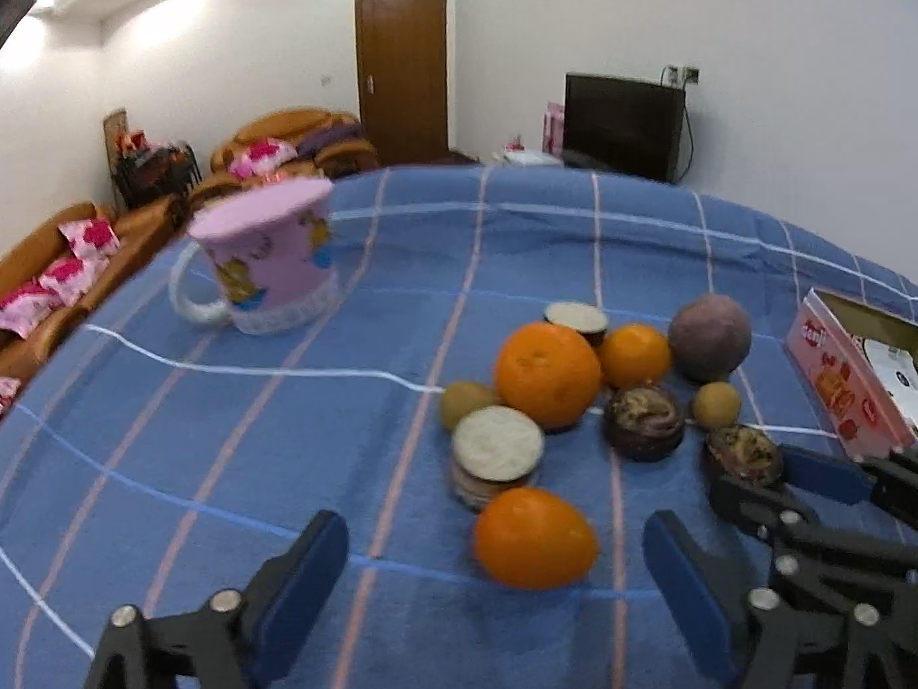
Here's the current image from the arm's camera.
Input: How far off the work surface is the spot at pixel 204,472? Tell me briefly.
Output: Its height is 0.0 inches.
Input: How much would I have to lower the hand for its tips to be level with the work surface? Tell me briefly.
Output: The tips are 0.8 inches up.
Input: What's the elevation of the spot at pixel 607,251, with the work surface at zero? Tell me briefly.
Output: Its height is 0.7 inches.
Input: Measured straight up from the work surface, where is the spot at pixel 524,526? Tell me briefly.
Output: Its height is 1.2 inches.
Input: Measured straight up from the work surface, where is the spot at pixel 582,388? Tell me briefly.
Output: It's 0.9 inches up.
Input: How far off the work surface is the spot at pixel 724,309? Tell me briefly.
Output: It's 1.8 inches up.
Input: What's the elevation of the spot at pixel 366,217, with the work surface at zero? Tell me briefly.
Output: It's 1.0 inches up.
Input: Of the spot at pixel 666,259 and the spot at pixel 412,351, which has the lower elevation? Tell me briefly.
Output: It's the spot at pixel 412,351.
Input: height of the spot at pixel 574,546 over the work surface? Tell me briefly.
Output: It's 0.9 inches up.
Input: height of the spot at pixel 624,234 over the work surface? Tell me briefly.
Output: Its height is 1.2 inches.
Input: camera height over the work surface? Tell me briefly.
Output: It's 5.4 inches up.
